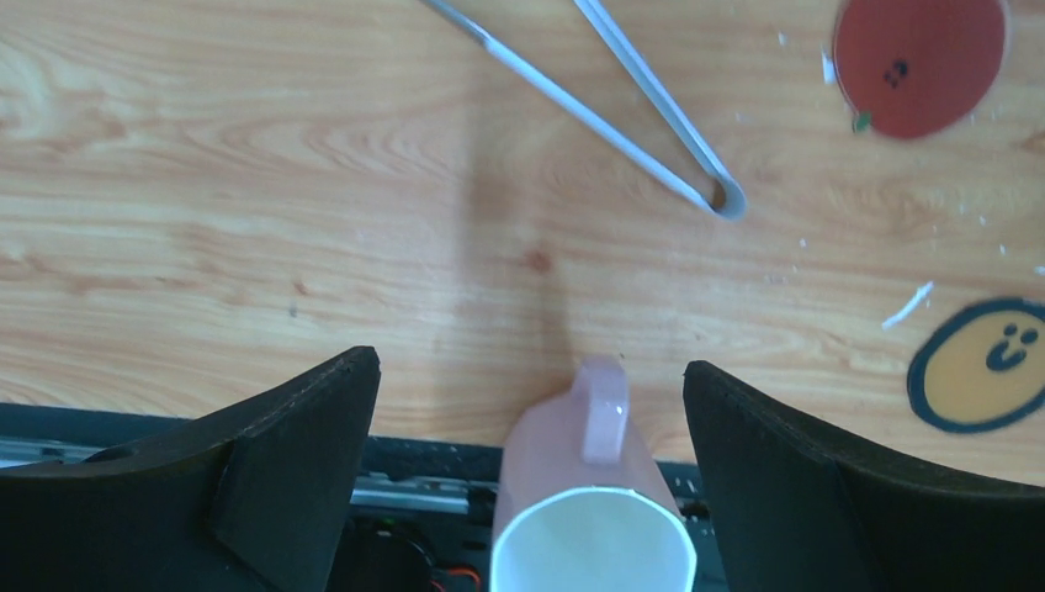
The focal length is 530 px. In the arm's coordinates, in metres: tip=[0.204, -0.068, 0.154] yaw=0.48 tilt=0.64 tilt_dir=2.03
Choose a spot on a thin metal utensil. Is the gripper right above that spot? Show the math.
Thin metal utensil: at (735, 204)
Going straight down, the gripper lands at: (530, 274)
Gap right in the picture: about 0.106 m
Gap up in the picture: about 0.039 m
Picture right, in the arm's axes = (cos(yaw), sin(yaw)) = (cos(0.48), sin(0.48)) = (0.887, 0.462)
Picture up, in the arm's axes = (-sin(yaw), cos(yaw)) = (-0.462, 0.887)
Move = gap right * picture right + gap up * picture up = 0.106 * (0.887, 0.462) + 0.039 * (-0.462, 0.887) = (0.076, 0.084) m
New position = tip + move = (0.204, -0.068) + (0.076, 0.084) = (0.280, 0.016) m
Distance to move = sqrt(0.076^2 + 0.084^2) = 0.113 m
Lined up (within 0.02 m)? 0.113 >= 0.02, so no
